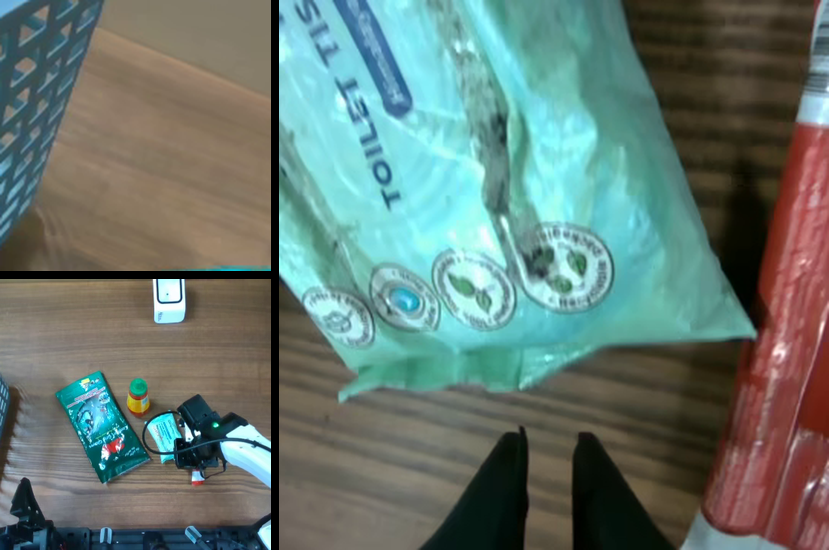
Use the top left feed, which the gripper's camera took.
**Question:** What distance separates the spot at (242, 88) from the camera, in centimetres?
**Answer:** I'd say 78.1 centimetres.

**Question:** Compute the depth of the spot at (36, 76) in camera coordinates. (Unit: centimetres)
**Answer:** Around 32.0 centimetres.

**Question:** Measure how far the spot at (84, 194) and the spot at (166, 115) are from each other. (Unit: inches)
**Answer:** Roughly 6.8 inches in a straight line.

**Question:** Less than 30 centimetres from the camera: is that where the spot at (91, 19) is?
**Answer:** No

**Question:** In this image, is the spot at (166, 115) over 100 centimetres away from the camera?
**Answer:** No

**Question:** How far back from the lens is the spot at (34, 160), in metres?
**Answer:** It's roughly 0.400 metres from the lens.

